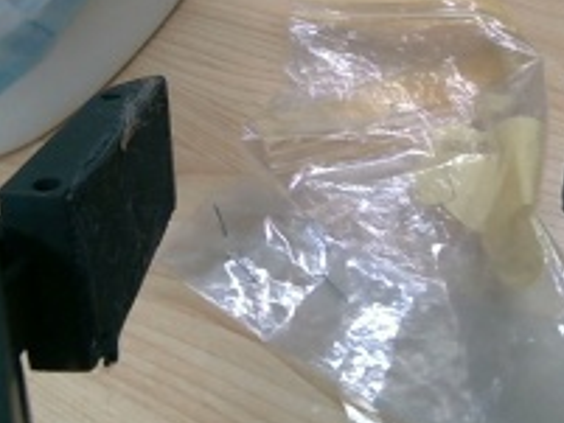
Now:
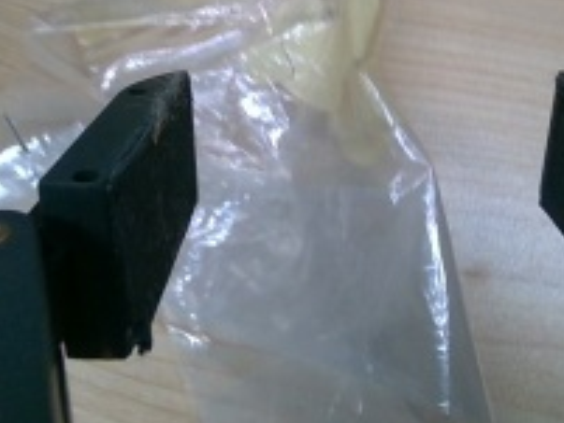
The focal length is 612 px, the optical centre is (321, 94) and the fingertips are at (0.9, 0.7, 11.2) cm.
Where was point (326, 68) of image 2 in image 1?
[484, 196]
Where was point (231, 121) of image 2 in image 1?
[396, 230]
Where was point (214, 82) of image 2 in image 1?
[385, 195]
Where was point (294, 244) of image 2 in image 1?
[450, 346]
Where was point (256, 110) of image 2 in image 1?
[421, 224]
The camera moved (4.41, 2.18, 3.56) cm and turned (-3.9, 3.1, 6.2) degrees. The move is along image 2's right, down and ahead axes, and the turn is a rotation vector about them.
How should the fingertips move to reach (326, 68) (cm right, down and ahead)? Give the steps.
Match in image 1: (484, 196)
Lens distortion: small
Without the rotation = (484, 196) rotated by (3.9, -3.1, -6.2) degrees = (455, 137)
Disparity in x = 455 - 326 = 129 px
Pixels from centre = 455 - 321 = 134 px
Depth = (focal length · move right - pixels from centre · move ahead) / disparity = (612 · 4.41 - 134 · 3.56) / 129 = (2698.92 - 477.04) / 129 = 2221.88 / 129 = 17.2 cm
Right of the camera = (x - centre x) · depth / focal length = (326 - 321) · 17.2 / 612 = 0.1 cm
Down from the camera = (y - centre y) · depth / focal length = (68 - 94) · 17.2 / 612 = -0.7 cm
Offset = (right, down, depth) - fingertips = (0.1, -0.7, 17.2) - (0.9, 0.7, 11.2) = (-0.8, -1.4, 6.0) cm
Would the fingertips close on that exact spot? no
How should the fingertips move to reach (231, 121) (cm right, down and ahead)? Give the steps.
Match in image 1: (396, 230)
Lens distortion: small
Without the rotation = (396, 230) rotated by (3.9, -3.1, -6.2) degrees = (374, 179)
Disparity in x = 374 - 231 = 143 px
Pixels from centre = 374 - 321 = 53 px
Depth = (focal length · move right - pixels from centre · move ahead) / disparity = (612 · 4.41 - 53 · 3.56) / 143 = (2698.92 - 188.68) / 143 = 2510.24 / 143 = 17.6 cm
Right of the camera = (x - centre x) · depth / focal length = (231 - 321) · 17.6 / 612 = -2.6 cm
Down from the camera = (y - centre y) · depth / focal length = (121 - 94) · 17.6 / 612 = 0.8 cm
Offset = (right, down, depth) - fingertips = (-2.6, 0.8, 17.6) - (0.9, 0.7, 11.2) = (-3.5, 0.1, 6.4) cm
Would the fingertips close on that exact spot? no
